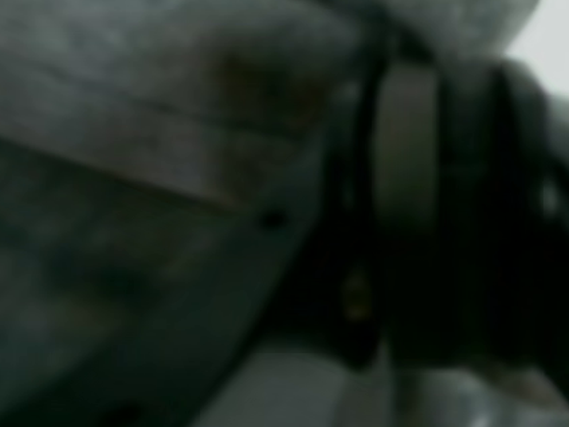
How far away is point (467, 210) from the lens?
0.304 ft

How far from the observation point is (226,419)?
0.068 metres

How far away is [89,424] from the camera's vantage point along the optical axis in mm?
63

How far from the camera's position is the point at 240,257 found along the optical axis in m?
0.083
